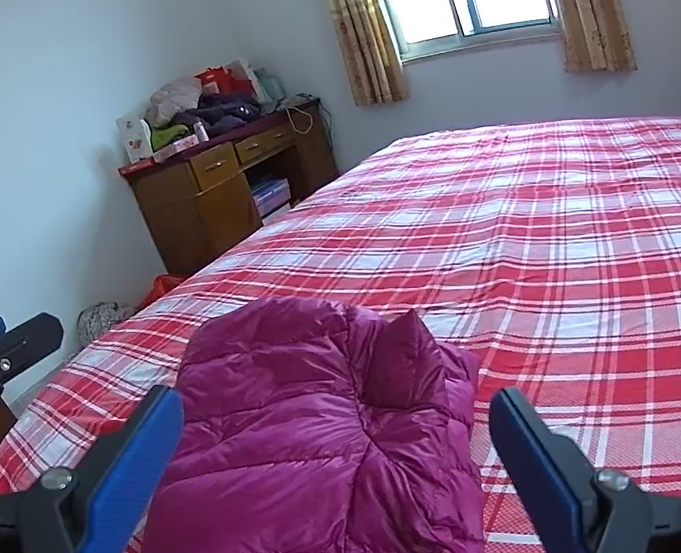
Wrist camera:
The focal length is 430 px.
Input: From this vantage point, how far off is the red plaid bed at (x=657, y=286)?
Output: 0.388 m
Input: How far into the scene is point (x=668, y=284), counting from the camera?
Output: 0.384 m
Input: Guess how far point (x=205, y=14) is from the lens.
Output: 2.364 m
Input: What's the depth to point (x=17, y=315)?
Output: 1.688 m
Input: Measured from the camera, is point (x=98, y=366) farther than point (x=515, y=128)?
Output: no
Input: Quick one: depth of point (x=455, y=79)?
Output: 2.048 m
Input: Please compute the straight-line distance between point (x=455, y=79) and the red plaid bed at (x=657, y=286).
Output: 1.986 m
